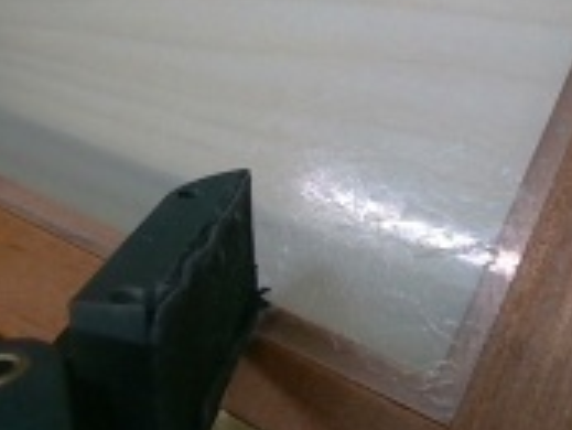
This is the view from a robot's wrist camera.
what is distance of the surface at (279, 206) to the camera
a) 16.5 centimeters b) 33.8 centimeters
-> a) 16.5 centimeters
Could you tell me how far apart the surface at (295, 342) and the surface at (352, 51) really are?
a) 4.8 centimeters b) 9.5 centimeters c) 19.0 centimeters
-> b) 9.5 centimeters
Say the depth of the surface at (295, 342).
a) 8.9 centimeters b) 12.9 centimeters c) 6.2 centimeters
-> a) 8.9 centimeters
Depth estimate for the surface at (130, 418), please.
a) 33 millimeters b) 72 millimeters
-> b) 72 millimeters
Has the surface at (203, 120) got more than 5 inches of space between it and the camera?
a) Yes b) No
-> a) Yes
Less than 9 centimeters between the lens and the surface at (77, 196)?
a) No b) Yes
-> a) No
